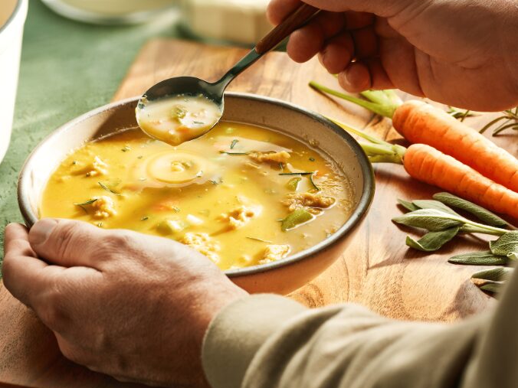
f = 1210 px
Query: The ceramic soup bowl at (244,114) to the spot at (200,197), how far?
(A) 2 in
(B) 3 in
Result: (B) 3 in
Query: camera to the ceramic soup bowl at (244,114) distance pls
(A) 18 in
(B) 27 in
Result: (B) 27 in
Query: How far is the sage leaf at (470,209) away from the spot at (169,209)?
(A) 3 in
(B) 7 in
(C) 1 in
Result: (B) 7 in
